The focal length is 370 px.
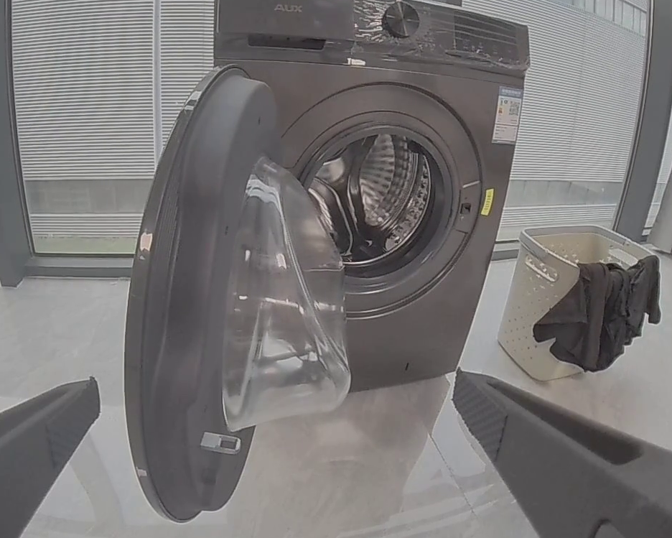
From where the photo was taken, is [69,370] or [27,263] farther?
[27,263]

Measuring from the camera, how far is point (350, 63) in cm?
52.3

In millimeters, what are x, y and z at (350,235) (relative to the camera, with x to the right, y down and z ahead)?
(38, -87, 1006)

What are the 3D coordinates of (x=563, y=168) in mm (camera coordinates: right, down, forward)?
(1108, -435, 1645)

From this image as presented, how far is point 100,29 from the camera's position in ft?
2.755

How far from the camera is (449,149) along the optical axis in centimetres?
65.8

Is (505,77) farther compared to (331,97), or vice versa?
(505,77)

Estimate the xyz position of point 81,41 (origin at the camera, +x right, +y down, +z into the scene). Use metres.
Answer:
(-0.777, -0.689, 0.836)

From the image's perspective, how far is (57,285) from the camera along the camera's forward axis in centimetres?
106.1

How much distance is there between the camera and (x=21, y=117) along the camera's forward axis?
0.877 metres

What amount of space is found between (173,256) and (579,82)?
1.940 metres

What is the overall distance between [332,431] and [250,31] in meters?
0.773

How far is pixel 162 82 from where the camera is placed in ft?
3.221

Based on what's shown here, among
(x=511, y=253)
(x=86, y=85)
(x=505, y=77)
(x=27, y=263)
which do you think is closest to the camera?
(x=505, y=77)

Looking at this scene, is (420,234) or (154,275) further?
(420,234)

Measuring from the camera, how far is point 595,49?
1403 mm

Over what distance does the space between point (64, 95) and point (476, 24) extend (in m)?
1.179

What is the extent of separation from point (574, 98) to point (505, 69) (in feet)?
4.097

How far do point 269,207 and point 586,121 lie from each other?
1.909m

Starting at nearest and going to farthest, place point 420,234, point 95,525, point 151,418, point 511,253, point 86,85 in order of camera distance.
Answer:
point 151,418 < point 95,525 < point 420,234 < point 86,85 < point 511,253

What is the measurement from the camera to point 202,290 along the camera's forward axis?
0.205 metres

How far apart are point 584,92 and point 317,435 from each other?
1.810 metres

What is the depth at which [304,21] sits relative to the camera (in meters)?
0.468
